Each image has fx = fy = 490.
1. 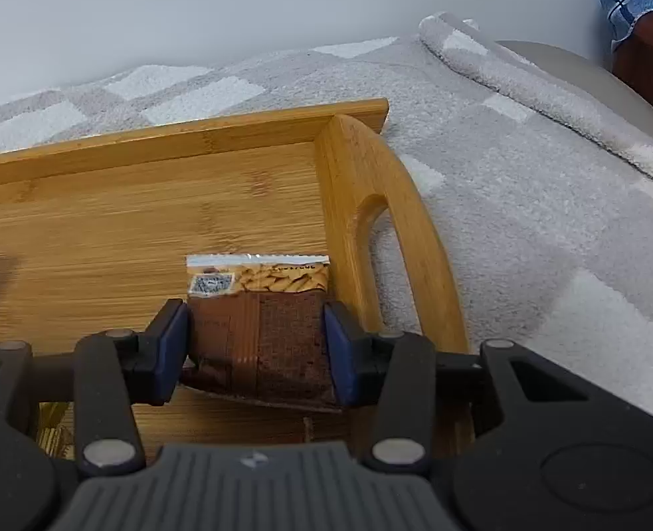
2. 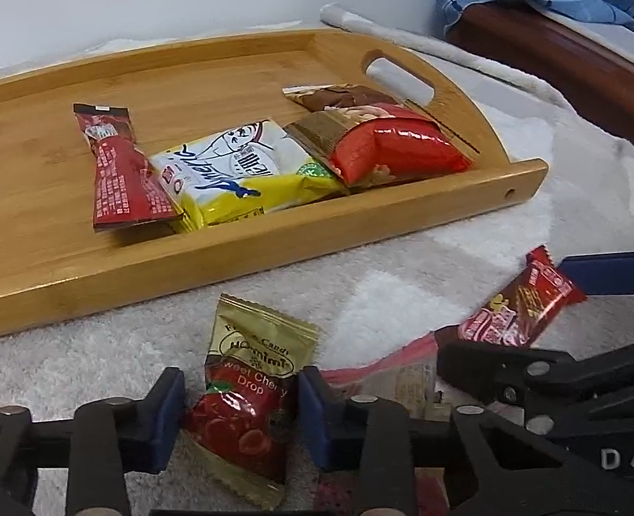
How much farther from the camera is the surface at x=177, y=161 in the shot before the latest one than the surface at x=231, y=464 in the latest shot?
0.12 m
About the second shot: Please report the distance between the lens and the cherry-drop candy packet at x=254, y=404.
0.14 m
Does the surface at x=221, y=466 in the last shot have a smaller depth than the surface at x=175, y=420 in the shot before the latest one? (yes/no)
yes
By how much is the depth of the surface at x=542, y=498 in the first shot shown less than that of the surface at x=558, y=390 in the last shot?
0.07 m
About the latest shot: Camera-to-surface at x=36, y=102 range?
0.31 m
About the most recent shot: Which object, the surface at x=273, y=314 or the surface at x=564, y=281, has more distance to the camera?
the surface at x=564, y=281
